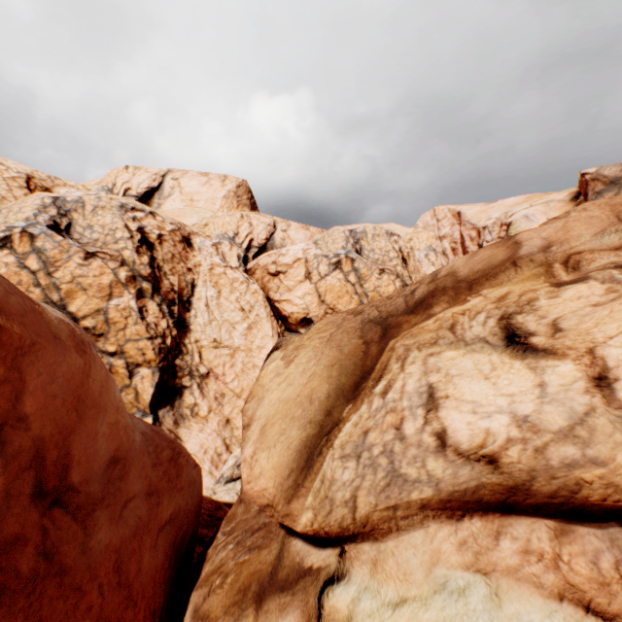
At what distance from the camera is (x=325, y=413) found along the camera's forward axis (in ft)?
16.8

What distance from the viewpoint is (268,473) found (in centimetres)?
468

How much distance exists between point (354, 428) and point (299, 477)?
1.06 m

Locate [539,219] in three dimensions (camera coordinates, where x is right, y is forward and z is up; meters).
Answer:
(25.94, 35.25, 10.41)

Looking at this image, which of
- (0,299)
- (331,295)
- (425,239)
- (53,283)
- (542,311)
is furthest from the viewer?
(425,239)

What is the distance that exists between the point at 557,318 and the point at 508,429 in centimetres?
229

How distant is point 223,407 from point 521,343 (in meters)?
25.3

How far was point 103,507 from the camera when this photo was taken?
202 inches

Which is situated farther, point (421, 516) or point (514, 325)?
point (514, 325)

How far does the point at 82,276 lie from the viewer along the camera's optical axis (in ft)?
71.1

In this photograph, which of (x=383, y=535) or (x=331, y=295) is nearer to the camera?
(x=383, y=535)

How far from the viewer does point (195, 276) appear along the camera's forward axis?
29.6 metres

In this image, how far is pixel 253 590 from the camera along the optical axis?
17.6 ft

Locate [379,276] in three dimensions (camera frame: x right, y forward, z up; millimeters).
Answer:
(8035, 36469, 4046)

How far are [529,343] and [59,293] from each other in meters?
26.1

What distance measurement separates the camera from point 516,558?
11.8 ft

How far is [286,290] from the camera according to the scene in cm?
3531

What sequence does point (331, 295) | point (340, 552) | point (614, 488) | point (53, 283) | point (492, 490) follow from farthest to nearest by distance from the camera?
point (331, 295)
point (53, 283)
point (340, 552)
point (492, 490)
point (614, 488)

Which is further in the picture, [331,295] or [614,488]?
[331,295]

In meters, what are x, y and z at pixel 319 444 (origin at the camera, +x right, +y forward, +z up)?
(0.12, 4.67, -2.01)

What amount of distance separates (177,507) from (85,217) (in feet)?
80.1

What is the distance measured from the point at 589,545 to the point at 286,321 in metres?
31.7

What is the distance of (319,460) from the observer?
4.50m
